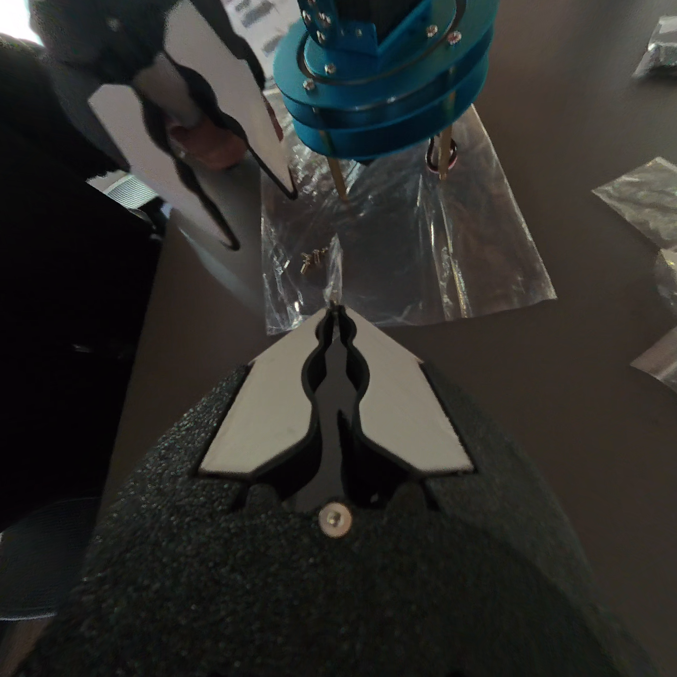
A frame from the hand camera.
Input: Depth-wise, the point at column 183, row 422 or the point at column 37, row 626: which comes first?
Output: the point at column 183, row 422
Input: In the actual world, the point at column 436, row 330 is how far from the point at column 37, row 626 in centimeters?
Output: roughly 164.6 centimetres
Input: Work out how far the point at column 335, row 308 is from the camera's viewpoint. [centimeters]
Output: roughly 13.5 centimetres
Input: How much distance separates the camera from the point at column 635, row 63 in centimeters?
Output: roughly 18.8 centimetres
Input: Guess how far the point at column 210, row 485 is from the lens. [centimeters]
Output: roughly 6.1 centimetres
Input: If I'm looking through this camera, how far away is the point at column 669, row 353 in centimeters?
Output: roughly 13.0 centimetres
